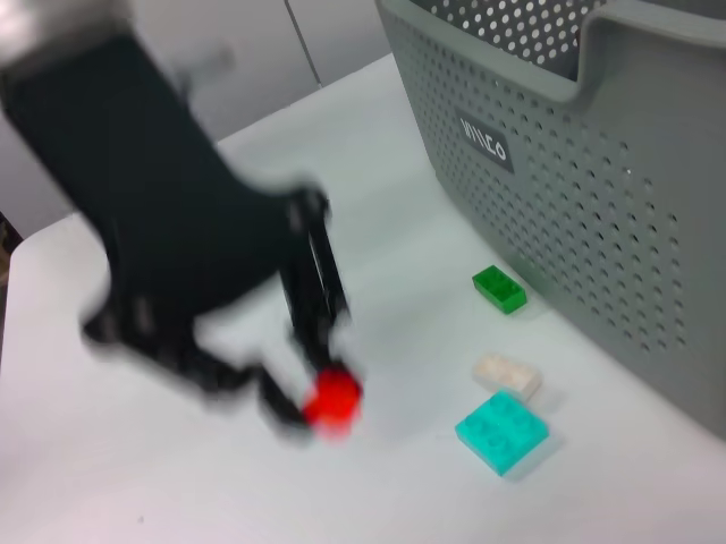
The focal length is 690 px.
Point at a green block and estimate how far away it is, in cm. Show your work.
Position in the image: (499, 289)
Edge pixels: (480, 271), (521, 307)
Size in pixels = √((521 - 480)² + (307 - 271)²) = 55 px
True size ≈ 3.3 cm
Distance from the camera = focal length · true size / size in pixels = 690 · 3.3 / 55 = 41.4 cm
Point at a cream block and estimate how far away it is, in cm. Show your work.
Position in the image: (507, 375)
Edge pixels: (473, 366), (539, 387)
Size in pixels = √((539 - 473)² + (387 - 366)²) = 69 px
True size ≈ 3.6 cm
Distance from the camera = focal length · true size / size in pixels = 690 · 3.6 / 69 = 36.0 cm
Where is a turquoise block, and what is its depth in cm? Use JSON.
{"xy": [501, 428], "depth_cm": 32.3}
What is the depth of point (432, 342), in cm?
39.1
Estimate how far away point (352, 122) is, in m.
0.632
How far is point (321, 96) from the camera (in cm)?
69.8
